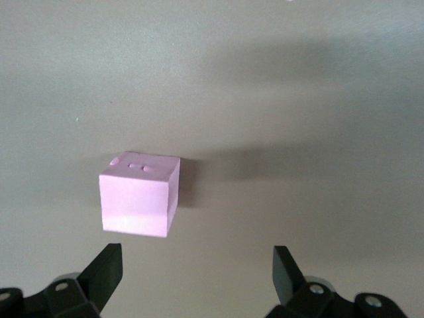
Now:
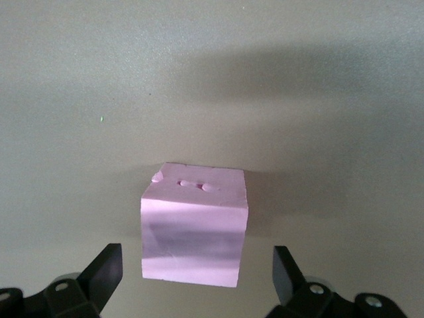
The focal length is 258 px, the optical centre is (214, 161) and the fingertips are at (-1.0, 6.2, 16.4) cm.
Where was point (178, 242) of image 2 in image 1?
[126, 205]
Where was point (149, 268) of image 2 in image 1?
[107, 223]
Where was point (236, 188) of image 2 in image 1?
[166, 169]
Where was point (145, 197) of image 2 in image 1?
[102, 174]
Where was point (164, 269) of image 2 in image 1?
[117, 224]
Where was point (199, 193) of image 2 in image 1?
[140, 172]
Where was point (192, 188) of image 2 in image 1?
[136, 169]
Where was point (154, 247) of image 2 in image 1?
[109, 209]
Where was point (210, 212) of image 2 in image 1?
[145, 184]
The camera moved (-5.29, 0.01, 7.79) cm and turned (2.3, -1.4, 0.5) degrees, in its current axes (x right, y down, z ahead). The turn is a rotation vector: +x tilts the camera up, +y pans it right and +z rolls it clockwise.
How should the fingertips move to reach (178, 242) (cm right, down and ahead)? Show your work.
Match in image 1: (126, 205)
Lens distortion: small
Without the rotation = (126, 205) rotated by (-2.3, 1.4, -0.5) degrees = (133, 216)
Disparity in x = 133 - 178 = -45 px
Pixels from centre = 133 - 214 = -81 px
Depth = (focal length × move right - pixels from centre × move ahead) / disparity = (258 × (-5.29) - (-81) × 7.79) / (-45) = (-1364.82 - (-630.99)) / (-45) = -733.83 / (-45) = 16.3 cm
Right of the camera = (x - centre x) × depth / focal length = (178 - 214) × 16.3 / 258 = -2.3 cm
Down from the camera = (y - centre y) × depth / focal length = (242 - 161) × 16.3 / 258 = 5.1 cm
Offset = (right, down, depth) - fingertips = (-2.3, 5.1, 16.3) - (-1.0, 6.2, 16.4) = (-1.3, -1.1, -0.1) cm
Between the fingers? maybe
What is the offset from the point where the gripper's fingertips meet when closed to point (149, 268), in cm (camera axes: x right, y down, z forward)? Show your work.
Match in image 1: (107, 223)
Lens distortion: small
Without the rotation = (107, 223) rotated by (-2.3, 1.4, -0.5) degrees = (114, 234)
Disparity in x = 114 - 149 = -35 px
Pixels from centre = 114 - 214 = -100 px
Depth = (focal length × move right - pixels from centre × move ahead) / disparity = (258 × (-5.29) - (-100) × 7.79) / (-35) = (-1364.82 - (-779)) / (-35) = -585.82 / (-35) = 16.7 cm
Right of the camera = (x - centre x) × depth / focal length = (149 - 214) × 16.7 / 258 = -4.2 cm
Down from the camera = (y - centre y) × depth / focal length = (268 - 161) × 16.7 / 258 = 6.9 cm
Offset = (right, down, depth) - fingertips = (-4.2, 6.9, 16.7) - (-1.0, 6.2, 16.4) = (-3.2, 0.7, 0.3) cm
Between the fingers? maybe
